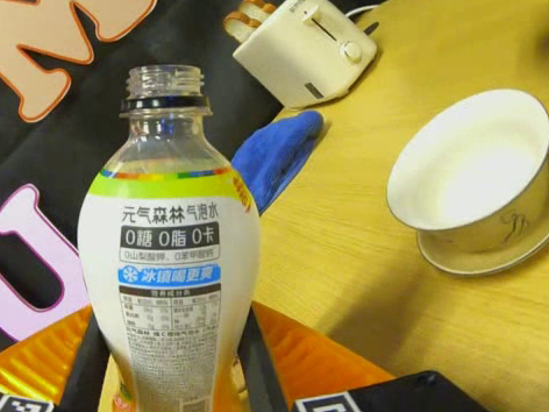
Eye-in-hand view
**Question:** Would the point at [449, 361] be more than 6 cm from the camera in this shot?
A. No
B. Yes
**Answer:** B

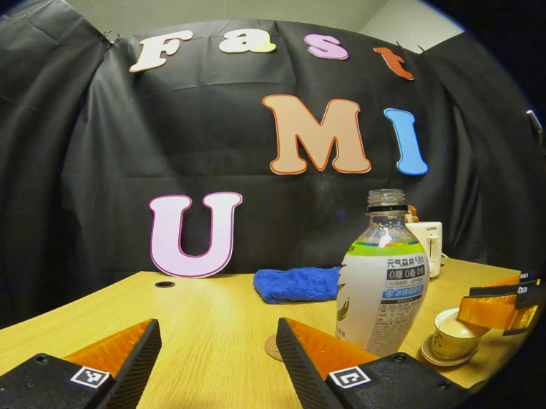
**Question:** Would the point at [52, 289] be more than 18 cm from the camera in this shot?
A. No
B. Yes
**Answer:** B

